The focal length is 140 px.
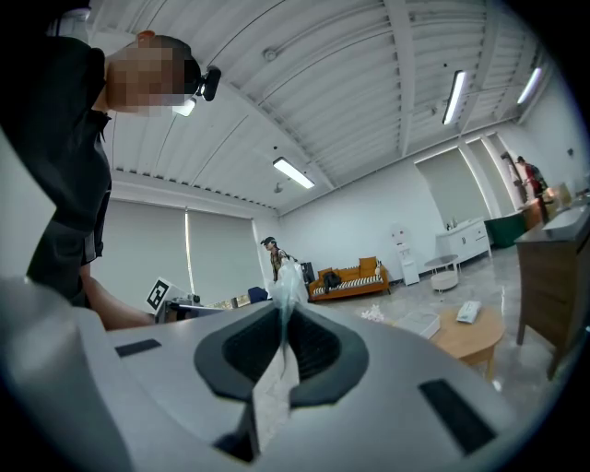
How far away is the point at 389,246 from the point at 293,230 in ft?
8.85

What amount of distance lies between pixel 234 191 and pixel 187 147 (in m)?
1.45

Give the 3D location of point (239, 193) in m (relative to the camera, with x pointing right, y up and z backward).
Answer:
(-1.138, 0.924, -3.022)

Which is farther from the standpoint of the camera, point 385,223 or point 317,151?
point 385,223

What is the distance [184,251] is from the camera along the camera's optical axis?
84.48 inches

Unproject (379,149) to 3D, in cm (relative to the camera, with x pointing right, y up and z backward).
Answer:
(201.6, 185.6, -247.6)

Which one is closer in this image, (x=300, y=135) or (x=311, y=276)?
(x=300, y=135)

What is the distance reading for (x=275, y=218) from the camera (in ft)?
14.44

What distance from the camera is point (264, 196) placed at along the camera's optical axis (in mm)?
3470

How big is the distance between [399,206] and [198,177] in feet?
13.97

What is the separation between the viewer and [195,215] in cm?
249.0

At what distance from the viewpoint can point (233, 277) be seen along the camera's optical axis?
2.81 meters

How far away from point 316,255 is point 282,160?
2.71 m

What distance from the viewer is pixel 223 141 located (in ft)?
5.40

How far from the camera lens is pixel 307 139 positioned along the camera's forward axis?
6.629ft

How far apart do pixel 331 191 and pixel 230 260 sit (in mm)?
3142

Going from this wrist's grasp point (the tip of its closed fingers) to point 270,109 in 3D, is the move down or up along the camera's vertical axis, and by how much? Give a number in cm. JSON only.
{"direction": "up", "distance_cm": 160.9}

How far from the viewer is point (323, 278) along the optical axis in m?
3.10

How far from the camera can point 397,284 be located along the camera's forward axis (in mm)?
2524

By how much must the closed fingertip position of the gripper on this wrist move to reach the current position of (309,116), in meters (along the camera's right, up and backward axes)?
(0.297, 1.692, -1.487)

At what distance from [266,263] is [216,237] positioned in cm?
147.3

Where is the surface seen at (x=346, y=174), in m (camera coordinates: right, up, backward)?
(1.496, 1.524, -3.289)

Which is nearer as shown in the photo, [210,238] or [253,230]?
[210,238]

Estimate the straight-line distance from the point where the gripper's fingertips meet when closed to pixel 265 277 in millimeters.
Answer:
3592

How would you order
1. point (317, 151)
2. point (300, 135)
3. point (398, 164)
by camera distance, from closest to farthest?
1. point (300, 135)
2. point (317, 151)
3. point (398, 164)

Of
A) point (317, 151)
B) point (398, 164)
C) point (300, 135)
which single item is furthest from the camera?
point (398, 164)

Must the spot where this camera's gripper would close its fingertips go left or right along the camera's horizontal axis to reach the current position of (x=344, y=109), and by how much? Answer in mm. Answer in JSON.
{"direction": "right", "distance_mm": 809}
